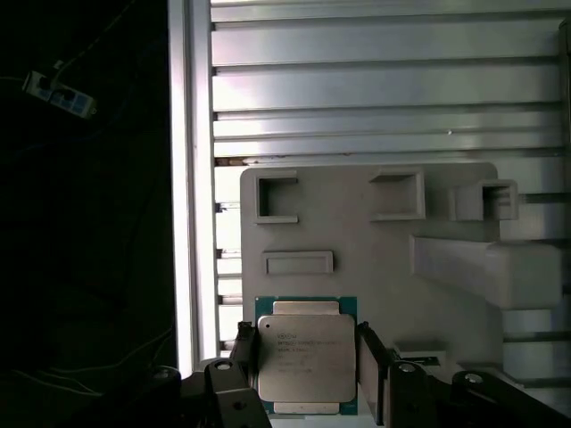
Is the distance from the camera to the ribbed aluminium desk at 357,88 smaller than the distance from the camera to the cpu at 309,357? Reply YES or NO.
NO
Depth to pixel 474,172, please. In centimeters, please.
29.6
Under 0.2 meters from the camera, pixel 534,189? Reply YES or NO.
NO
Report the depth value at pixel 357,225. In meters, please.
0.296
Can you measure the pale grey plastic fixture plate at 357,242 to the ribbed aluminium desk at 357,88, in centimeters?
13.2
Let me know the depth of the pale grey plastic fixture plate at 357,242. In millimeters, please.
296
